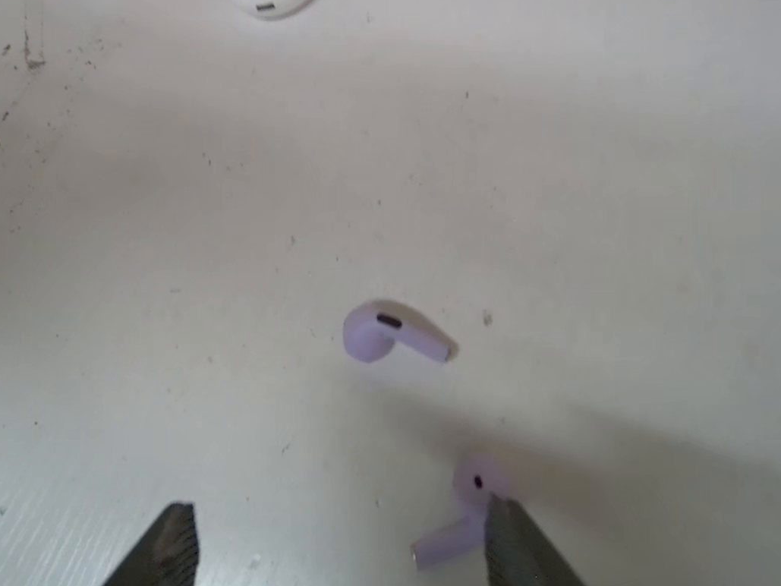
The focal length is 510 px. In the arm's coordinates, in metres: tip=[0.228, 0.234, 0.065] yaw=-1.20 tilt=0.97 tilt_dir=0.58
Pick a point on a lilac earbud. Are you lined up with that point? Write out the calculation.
Lilac earbud: at (483, 482)
Spot straight below the gripper: (394, 532)
Gap right in the picture ≈ 0.025 m
Gap up in the picture ≈ 0.012 m
Picture right, in the arm's axes = (cos(yaw), sin(yaw)) = (cos(-1.20), sin(-1.20)) = (0.362, -0.932)
Picture up, in the arm's axes = (-sin(yaw), cos(yaw)) = (0.932, 0.362)
Move = gap right × picture right + gap up × picture up = 0.025 × (0.362, -0.932) + 0.012 × (0.932, 0.362) = (0.020, -0.019) m
Goal = tip + move = (0.228, 0.234) + (0.020, -0.019) = (0.248, 0.215) m
Length of the move = √(0.020² + (-0.019)²) = 0.028 m
Lined up (within 0.02 m)? 0.028 ≥ 0.02, so no
